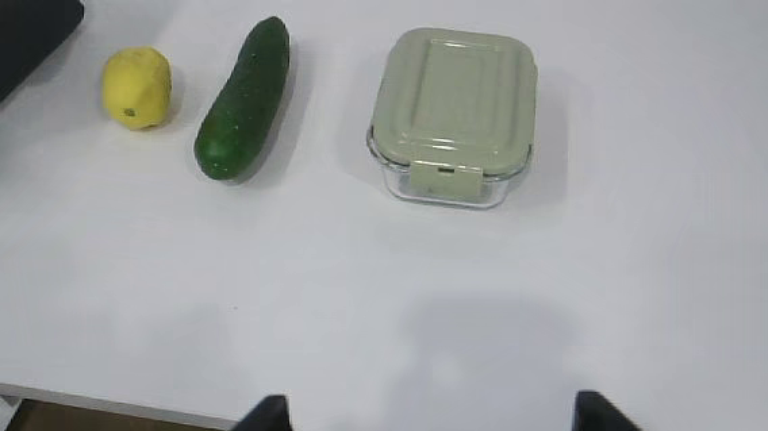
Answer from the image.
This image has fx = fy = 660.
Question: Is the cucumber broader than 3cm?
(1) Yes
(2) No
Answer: 1

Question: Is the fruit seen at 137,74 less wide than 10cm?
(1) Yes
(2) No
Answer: 1

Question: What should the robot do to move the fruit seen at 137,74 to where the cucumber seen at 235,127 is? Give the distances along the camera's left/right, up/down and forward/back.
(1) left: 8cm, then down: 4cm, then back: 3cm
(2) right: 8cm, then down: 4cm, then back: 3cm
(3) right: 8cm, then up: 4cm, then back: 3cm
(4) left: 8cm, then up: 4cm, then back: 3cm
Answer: 2

